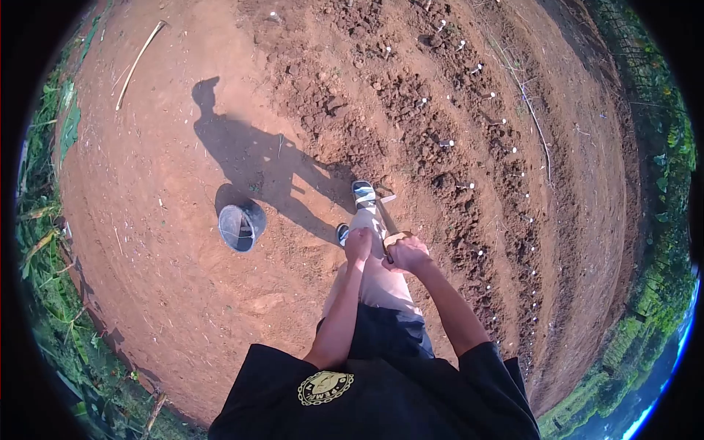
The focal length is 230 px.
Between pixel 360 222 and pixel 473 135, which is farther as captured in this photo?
pixel 473 135

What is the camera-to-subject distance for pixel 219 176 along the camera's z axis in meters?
1.374

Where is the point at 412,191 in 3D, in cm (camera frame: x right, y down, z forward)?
(30.9, -17.7, 131.1)

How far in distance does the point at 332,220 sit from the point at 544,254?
72.87 inches

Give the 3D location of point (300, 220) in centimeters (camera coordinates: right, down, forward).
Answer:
(-35.9, -0.9, 129.7)

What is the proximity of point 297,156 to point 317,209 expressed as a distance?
33.4 centimetres

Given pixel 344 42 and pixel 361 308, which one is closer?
pixel 361 308

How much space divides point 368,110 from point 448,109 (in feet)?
1.560

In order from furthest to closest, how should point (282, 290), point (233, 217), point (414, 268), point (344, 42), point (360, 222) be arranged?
point (282, 290) → point (233, 217) → point (344, 42) → point (360, 222) → point (414, 268)

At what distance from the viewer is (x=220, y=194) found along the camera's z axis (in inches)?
55.91

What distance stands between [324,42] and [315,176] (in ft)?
2.752

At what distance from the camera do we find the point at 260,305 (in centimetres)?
162.8

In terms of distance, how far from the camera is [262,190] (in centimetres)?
128.6

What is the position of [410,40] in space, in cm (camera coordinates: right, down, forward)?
(29.9, -109.7, 101.3)

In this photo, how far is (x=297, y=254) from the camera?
1.441 meters

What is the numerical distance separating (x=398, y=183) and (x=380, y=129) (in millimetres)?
330

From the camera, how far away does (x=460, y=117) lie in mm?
1161

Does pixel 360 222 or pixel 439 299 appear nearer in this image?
pixel 439 299

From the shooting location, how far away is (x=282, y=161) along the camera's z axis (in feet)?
3.973

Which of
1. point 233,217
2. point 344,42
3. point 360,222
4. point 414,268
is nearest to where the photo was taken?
point 414,268

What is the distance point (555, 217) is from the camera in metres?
1.473

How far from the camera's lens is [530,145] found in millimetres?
1312

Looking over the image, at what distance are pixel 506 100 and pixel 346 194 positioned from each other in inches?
50.02
